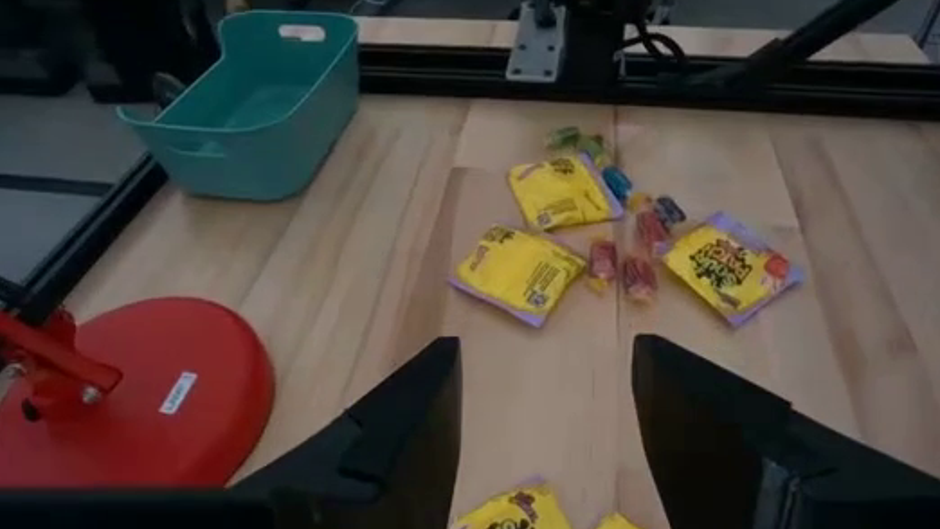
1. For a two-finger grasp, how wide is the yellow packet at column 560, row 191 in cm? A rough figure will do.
~7 centimetres
